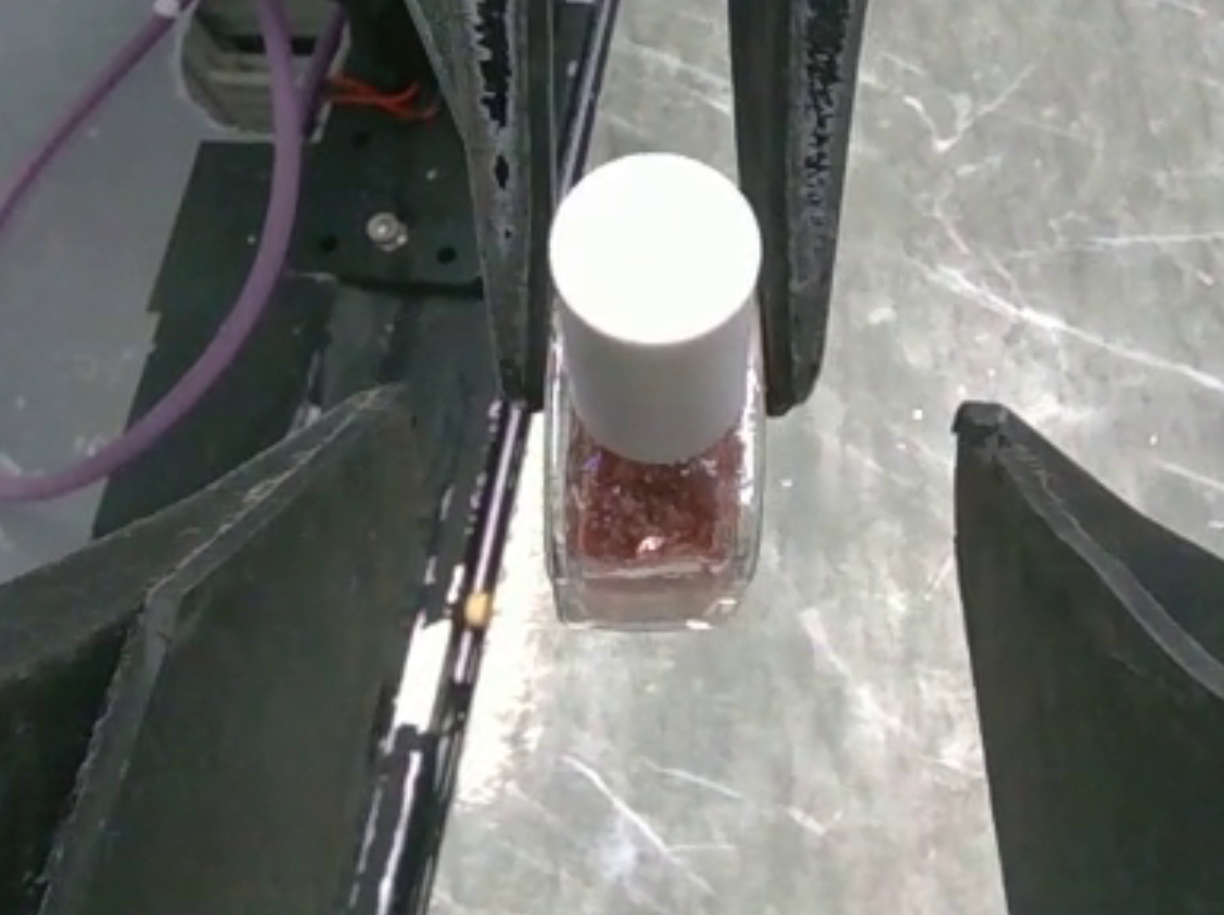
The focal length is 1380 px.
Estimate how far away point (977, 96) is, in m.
0.462
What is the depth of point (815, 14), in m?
0.124
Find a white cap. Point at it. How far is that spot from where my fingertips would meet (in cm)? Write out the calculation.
Where the fingertips would meet: at (677, 431), depth ≈ 14.9 cm
White cap: at (653, 239), depth ≈ 10.2 cm
Forward = object depth - fingertip depth = 10.2 - 14.9 = -4.7 cm
Right of the fingertips ≈ 0.0 cm
Down from the fingertips ≈ -2.0 cm
Straight-line distance = √(forward² + right² + down²) = √((-4.7)² + 0.0² + (-2.0)²) = 5.1 cm
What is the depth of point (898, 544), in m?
0.397
